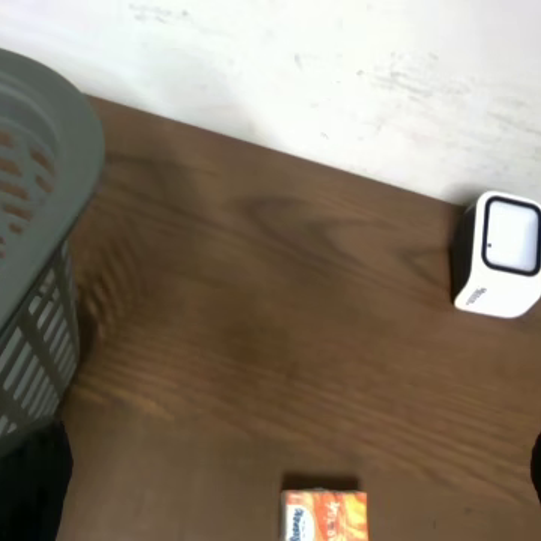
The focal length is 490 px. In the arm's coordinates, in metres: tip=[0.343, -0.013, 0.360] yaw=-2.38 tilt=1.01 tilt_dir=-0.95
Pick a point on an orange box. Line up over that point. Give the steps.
Orange box: pixel (326, 516)
Where the gripper would land: (192, 531)
Error right in the image ≈ 0.107 m
Error up in the image ≈ 0.012 m
Image right, in the arm's axes = (cos(yaw), sin(yaw)) = (cos(-2.38), sin(-2.38)) = (-0.724, -0.690)
Image up, in the arm's axes = (-sin(yaw), cos(yaw)) = (0.690, -0.724)
Move = error right * image right + error up * image up = 0.107 * (-0.724, -0.690) + 0.012 * (0.690, -0.724) = (-0.069, -0.083) m
New position = tip + move = (0.343, -0.013) + (-0.069, -0.083) = (0.274, -0.096) m
Distance to move = sqrt((-0.069)^2 + (-0.083)^2) = 0.108 m
Lined up already (within 0.02 m)? 0.108 >= 0.02, so no
